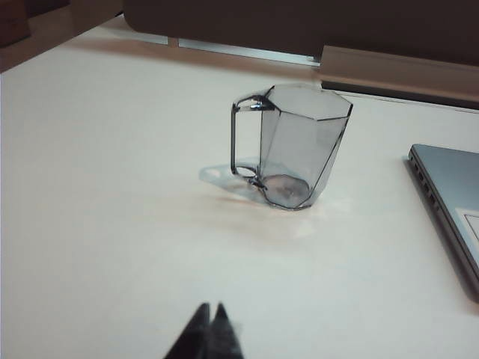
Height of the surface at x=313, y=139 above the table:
8.5 centimeters
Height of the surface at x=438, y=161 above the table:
2.1 centimeters
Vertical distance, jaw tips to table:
13.0 centimeters
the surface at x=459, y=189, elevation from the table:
2.1 centimeters
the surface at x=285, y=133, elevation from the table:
8.5 centimeters
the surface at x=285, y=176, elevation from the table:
4.0 centimeters
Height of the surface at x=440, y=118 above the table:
0.0 centimeters
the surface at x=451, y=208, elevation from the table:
2.1 centimeters
